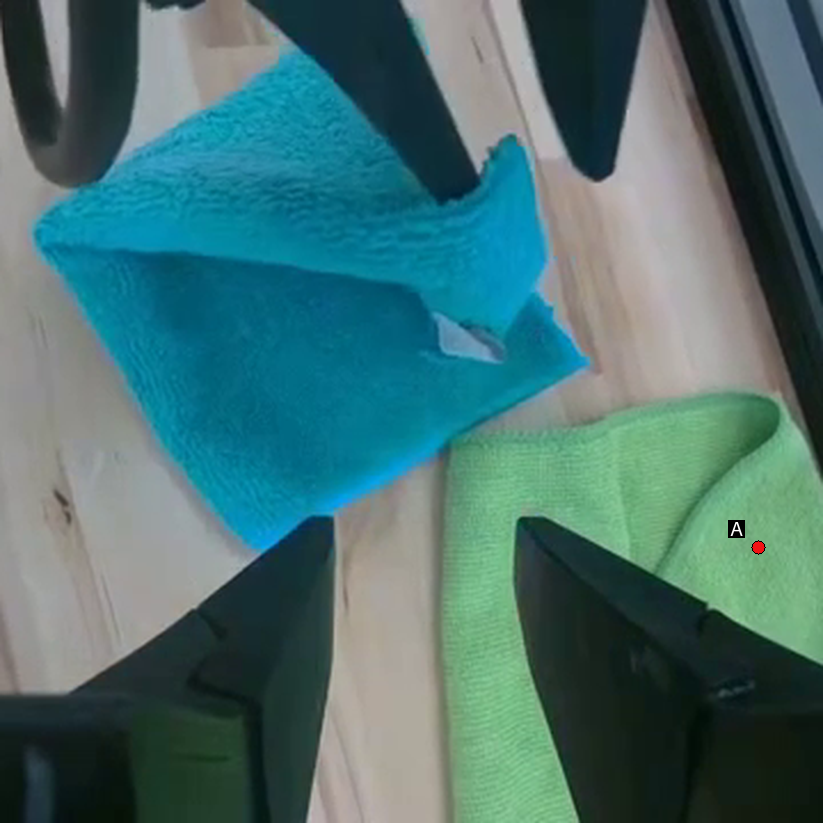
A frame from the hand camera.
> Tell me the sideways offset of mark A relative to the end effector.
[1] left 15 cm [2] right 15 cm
[2] right 15 cm
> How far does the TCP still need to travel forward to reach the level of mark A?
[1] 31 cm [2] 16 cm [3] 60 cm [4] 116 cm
[2] 16 cm
